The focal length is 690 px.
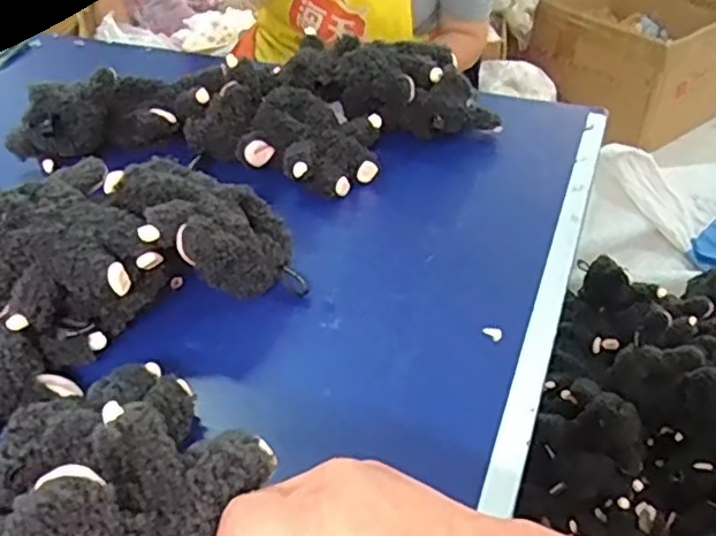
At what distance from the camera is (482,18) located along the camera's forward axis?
3.460ft

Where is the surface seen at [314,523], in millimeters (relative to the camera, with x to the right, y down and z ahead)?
(-17, 102, 272)

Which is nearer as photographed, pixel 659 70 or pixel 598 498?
pixel 598 498

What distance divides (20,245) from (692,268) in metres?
1.194

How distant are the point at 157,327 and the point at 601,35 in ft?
4.306

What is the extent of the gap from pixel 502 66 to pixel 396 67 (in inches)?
33.20

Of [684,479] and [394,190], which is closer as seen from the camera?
[394,190]

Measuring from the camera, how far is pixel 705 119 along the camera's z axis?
5.371 feet

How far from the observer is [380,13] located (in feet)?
3.257

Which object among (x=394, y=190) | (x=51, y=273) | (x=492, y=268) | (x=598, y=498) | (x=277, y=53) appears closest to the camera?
(x=51, y=273)

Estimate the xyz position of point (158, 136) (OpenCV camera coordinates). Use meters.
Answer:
(-0.196, -0.129, 0.673)

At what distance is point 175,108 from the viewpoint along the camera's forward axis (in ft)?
2.241

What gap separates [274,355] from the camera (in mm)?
488

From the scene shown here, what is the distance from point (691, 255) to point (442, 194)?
0.880 meters

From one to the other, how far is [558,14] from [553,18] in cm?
2.5

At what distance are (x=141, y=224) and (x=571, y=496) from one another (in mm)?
640

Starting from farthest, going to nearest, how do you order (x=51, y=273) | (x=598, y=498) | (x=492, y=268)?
(x=598, y=498)
(x=492, y=268)
(x=51, y=273)

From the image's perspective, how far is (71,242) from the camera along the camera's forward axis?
453mm

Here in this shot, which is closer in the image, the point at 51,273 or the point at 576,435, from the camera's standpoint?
the point at 51,273

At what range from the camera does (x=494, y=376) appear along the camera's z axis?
1.513 feet

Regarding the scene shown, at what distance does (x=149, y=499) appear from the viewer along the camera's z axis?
28.9cm

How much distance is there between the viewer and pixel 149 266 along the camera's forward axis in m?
0.483

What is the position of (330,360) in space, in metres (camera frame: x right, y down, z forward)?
(-0.019, 0.065, 0.483)
